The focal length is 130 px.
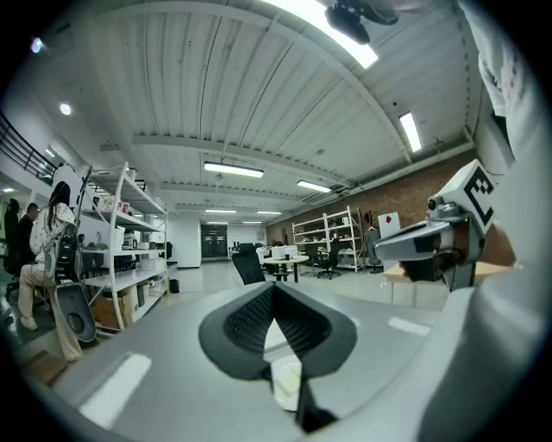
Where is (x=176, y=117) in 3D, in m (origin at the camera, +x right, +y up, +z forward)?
(-1.404, 1.466, 1.320)

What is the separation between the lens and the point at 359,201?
3.709 m

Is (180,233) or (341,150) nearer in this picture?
(341,150)

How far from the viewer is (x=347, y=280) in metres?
2.662

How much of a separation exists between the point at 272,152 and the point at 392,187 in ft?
11.021

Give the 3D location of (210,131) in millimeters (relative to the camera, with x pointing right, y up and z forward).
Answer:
(-1017, 1400, 1722)

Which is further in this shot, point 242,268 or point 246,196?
point 246,196

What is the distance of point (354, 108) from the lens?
1.357 metres

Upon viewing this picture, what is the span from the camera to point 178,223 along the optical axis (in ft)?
15.806

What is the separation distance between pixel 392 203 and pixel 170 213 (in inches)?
310.44

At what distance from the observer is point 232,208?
16.461 feet

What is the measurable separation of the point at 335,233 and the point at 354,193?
1472 millimetres

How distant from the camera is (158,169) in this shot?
2361mm

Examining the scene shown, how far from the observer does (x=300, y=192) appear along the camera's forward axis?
4.502 metres

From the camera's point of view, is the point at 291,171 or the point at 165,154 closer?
the point at 165,154

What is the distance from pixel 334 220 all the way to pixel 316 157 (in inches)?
94.36

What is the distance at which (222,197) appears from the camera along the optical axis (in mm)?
4390

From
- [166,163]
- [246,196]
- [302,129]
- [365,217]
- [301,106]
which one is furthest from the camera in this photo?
[246,196]

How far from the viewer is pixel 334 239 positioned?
3.732m

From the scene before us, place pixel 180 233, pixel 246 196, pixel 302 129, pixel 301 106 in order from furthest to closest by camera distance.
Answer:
pixel 180 233, pixel 246 196, pixel 302 129, pixel 301 106

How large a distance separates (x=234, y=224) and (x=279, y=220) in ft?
5.920

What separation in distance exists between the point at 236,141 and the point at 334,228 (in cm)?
349.2

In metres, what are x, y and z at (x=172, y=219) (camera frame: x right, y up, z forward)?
(-4.296, -0.013, 4.738)
